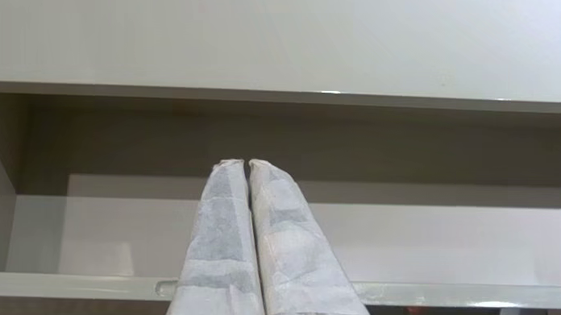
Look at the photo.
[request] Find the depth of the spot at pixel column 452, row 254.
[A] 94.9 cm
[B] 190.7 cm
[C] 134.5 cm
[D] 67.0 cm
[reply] D
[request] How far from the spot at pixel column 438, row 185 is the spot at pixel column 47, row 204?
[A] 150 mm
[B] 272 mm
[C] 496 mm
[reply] C
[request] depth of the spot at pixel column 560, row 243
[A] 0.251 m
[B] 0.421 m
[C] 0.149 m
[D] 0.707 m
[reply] D
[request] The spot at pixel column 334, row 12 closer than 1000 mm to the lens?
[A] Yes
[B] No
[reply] A
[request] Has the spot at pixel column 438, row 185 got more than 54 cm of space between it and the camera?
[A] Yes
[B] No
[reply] A
